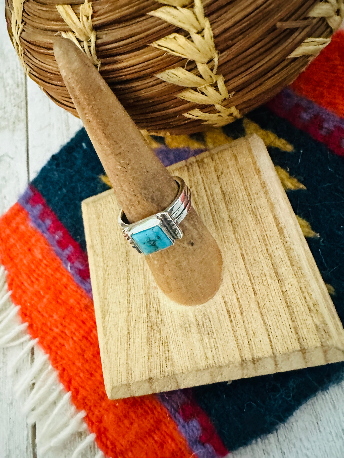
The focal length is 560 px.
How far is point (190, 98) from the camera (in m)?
0.160
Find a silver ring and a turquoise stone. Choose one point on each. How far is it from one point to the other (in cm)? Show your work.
Silver ring: at (158, 224), depth: about 16.0 cm
Turquoise stone: at (151, 240), depth: about 16.3 cm
Offset in the image plane: about 0.5 cm
Depth offset = 16.3 - 16.0 = 0.3 cm
Straight-line distance = sqrt(offset in the image plane^2 + depth offset^2) = sqrt(0.5^2 + 0.3^2) = 0.6 cm
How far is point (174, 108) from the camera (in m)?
0.166
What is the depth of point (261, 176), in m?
0.199
